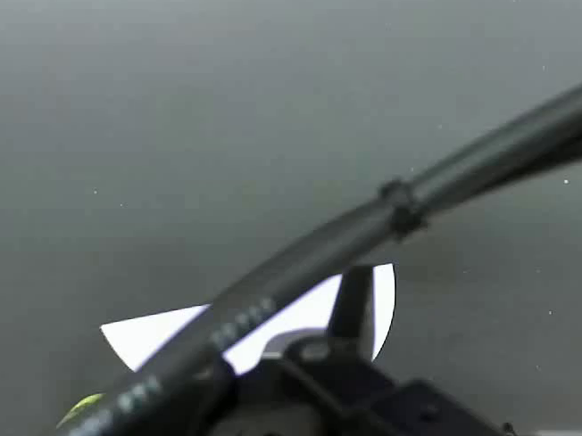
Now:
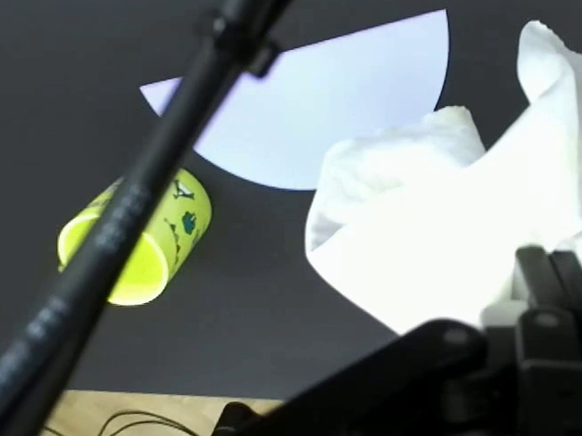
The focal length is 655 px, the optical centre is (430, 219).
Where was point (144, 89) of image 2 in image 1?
[104, 327]
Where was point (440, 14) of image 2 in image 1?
[388, 266]
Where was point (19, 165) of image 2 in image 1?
out of view
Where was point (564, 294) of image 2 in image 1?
on the gripper
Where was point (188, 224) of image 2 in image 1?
out of view
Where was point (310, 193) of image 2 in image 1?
hidden
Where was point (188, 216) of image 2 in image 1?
out of view
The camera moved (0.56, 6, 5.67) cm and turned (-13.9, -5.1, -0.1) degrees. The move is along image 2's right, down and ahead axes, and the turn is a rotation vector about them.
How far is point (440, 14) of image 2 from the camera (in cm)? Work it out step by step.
Same point in image 1: (388, 266)
Lens distortion: small
Without the rotation = (388, 266) rotated by (13.9, 5.1, 0.1) degrees = (447, 106)
Shift in y = 106 - 14 = 92 px
Pixels from centre = 106 - 219 = -113 px
Depth = (focal length × move down - pixels from centre × move ahead) / shift = (655 × 6 - (-113) × 5.67) / 92 = (3930 - (-640.71)) / 92 = 4570.71 / 92 = 49.7 cm
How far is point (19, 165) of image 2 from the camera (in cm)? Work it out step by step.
Same point in image 1: out of view, so can't triangulate
Estimated depth ≈ 59.3 cm
